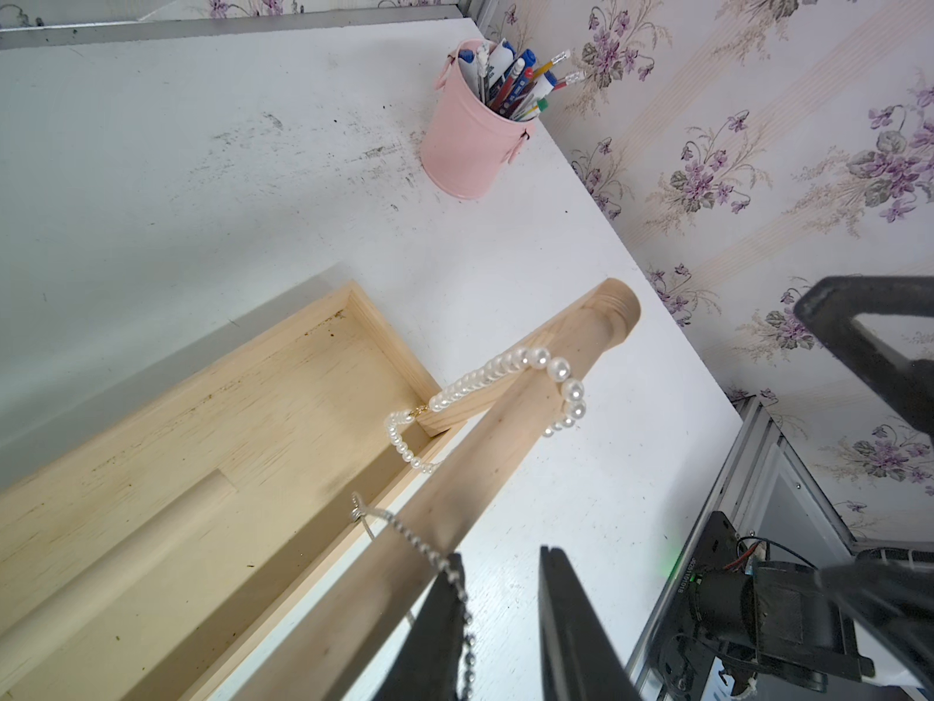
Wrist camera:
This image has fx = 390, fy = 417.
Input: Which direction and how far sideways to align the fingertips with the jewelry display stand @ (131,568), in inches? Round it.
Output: Looks like 5 inches to the left.
